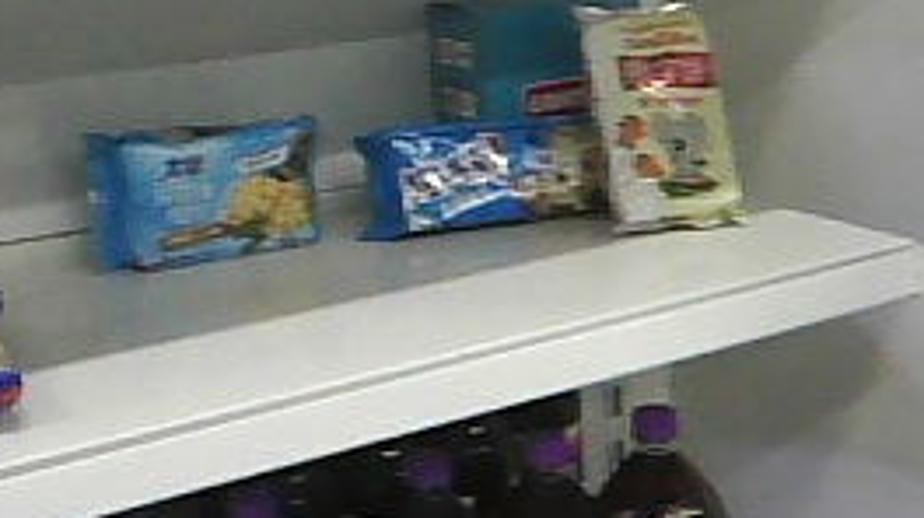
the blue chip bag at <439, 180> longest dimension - 164 millimetres
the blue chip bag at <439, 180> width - 68 millimetres
